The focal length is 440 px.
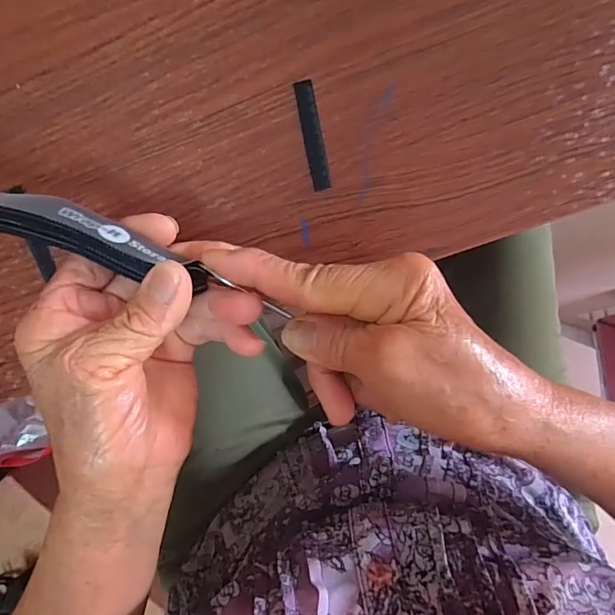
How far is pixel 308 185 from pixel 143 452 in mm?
153

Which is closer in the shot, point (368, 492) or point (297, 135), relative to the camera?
point (297, 135)

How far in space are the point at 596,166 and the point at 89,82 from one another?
0.266 meters

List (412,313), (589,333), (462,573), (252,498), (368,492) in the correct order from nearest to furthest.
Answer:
(412,313)
(462,573)
(368,492)
(252,498)
(589,333)

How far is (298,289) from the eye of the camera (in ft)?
0.589

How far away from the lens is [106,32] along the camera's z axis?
22.7cm

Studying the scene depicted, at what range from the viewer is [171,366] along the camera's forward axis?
8.44 inches

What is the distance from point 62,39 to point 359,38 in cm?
15.3

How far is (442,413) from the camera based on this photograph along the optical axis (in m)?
0.166

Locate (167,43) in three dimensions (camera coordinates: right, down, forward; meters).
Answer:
(-0.072, -0.136, 0.228)

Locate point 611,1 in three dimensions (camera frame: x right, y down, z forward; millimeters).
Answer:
(148, -149, 220)

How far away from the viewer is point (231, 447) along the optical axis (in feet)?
1.137

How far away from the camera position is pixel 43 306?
0.183 metres

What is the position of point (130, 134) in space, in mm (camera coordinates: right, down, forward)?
(-94, -92, 235)

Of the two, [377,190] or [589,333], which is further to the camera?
[589,333]

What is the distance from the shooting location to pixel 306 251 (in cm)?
24.1

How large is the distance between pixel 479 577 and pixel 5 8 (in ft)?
1.199

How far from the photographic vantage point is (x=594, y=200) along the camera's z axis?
236 millimetres

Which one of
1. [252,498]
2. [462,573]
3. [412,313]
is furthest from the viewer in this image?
[252,498]

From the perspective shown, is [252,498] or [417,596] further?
[252,498]

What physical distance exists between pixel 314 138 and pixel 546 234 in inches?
8.18

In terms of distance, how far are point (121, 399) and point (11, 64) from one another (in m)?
0.190

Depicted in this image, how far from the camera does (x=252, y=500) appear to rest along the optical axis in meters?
0.328
